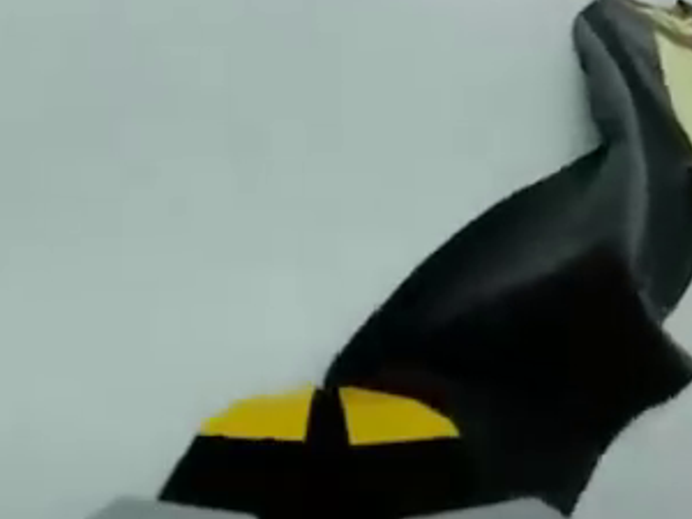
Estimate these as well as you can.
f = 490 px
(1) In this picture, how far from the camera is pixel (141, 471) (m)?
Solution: 0.116 meters.
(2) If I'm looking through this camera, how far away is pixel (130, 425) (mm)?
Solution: 121 millimeters.
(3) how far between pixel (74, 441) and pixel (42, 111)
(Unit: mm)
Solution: 128 millimeters.
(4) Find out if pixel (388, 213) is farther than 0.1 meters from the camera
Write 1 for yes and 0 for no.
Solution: 1
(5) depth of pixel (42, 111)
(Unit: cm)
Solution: 16.1 centimeters.
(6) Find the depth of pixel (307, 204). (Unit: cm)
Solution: 16.4 centimeters.
